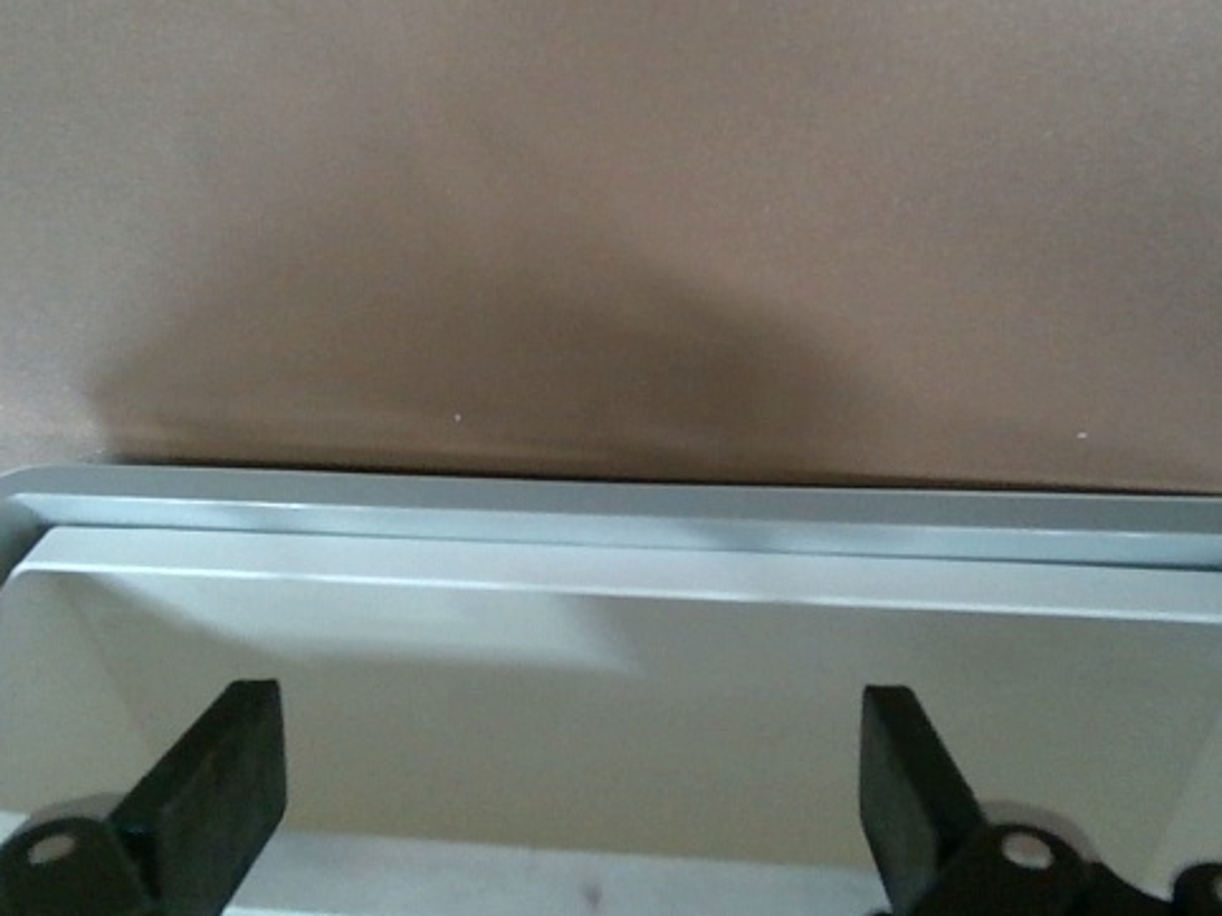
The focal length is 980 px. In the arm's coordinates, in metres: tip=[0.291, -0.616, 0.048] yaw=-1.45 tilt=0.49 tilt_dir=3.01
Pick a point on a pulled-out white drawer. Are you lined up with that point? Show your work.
Pulled-out white drawer: pixel (654, 509)
Going straight down, the gripper lands at: (599, 616)
Error right in the picture ~ 0.009 m
Error up in the picture ~ 0.014 m
Picture right, in the arm's axes = (cos(yaw), sin(yaw)) = (cos(-1.45), sin(-1.45)) = (0.121, -0.993)
Picture up, in the arm's axes = (-sin(yaw), cos(yaw)) = (0.993, 0.121)
Move = error right * picture right + error up * picture up = 0.009 * (0.121, -0.993) + 0.014 * (0.993, 0.121) = (0.015, -0.007) m
Target = tip + move = (0.291, -0.616) + (0.015, -0.007) = (0.306, -0.623) m
Length of the move = sqrt(0.015**2 + (-0.007)**2) = 0.017 m
Lined up (within 0.02 m)? 0.017 < 0.02, so yes
